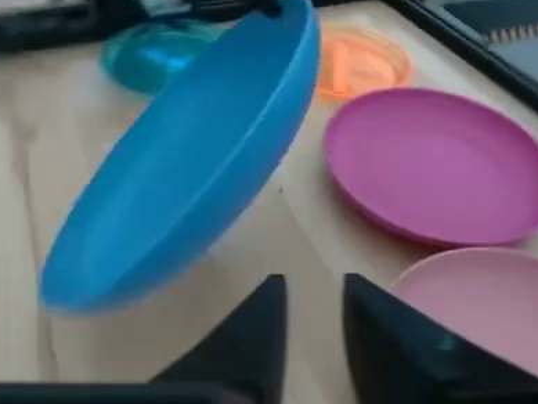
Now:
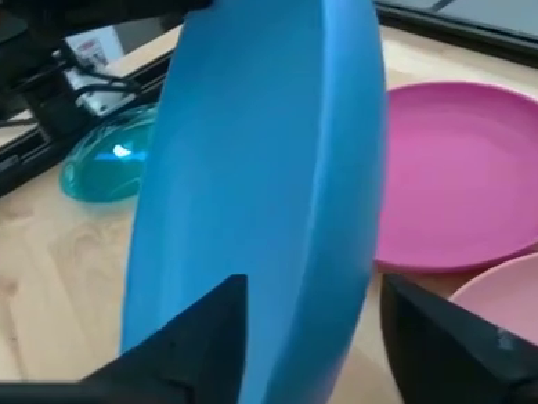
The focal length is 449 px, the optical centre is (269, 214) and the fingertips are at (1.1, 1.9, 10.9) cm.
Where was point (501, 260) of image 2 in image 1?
[465, 245]
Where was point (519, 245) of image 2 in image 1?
[483, 240]
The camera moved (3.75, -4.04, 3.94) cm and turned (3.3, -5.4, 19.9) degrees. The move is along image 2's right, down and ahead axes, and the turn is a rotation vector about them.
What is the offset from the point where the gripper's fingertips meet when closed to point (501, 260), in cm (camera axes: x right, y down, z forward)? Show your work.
Match in image 1: (465, 245)
Lens distortion: small
Without the rotation = (465, 245) rotated by (-3.3, 5.4, -19.9) degrees = (521, 193)
Disparity in y = 193 - 260 = -67 px
Pixels from centre = 193 - 214 = -21 px
Depth = (focal length * move down - pixels from centre * move ahead) / disparity = (449 * (-4.04) - (-21) * 3.94) / (-67) = (-1813.96 - (-82.74)) / (-67) = -1731.22 / (-67) = 25.8 cm
Right of the camera = (x - centre x) * depth / focal length = (501 - 269) * 25.8 / 449 = 13.3 cm
Down from the camera = (y - centre y) * depth / focal length = (260 - 214) * 25.8 / 449 = 2.6 cm
From the fingertips = (right, down, depth) - fingertips = (13.3, 2.6, 25.8) - (1.1, 1.9, 10.9) = (12.2, 0.7, 14.9) cm
Between the fingers? no
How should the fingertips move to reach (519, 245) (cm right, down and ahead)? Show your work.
Match in image 1: (483, 240)
Lens distortion: small
Without the rotation = (483, 240) rotated by (-3.3, 5.4, -19.9) degrees = (537, 182)
Disparity in y = 182 - 245 = -63 px
Pixels from centre = 182 - 214 = -32 px
Depth = (focal length * move down - pixels from centre * move ahead) / disparity = (449 * (-4.04) - (-32) * 3.94) / (-63) = (-1813.96 - (-126.08)) / (-63) = -1687.88 / (-63) = 26.8 cm
Right of the camera = (x - centre x) * depth / focal length = (519 - 269) * 26.8 / 449 = 14.9 cm
Down from the camera = (y - centre y) * depth / focal length = (245 - 214) * 26.8 / 449 = 1.9 cm
From the fingertips = (right, down, depth) - fingertips = (14.9, 1.9, 26.8) - (1.1, 1.9, 10.9) = (13.8, 0.0, 15.9) cm
Between the fingers? no
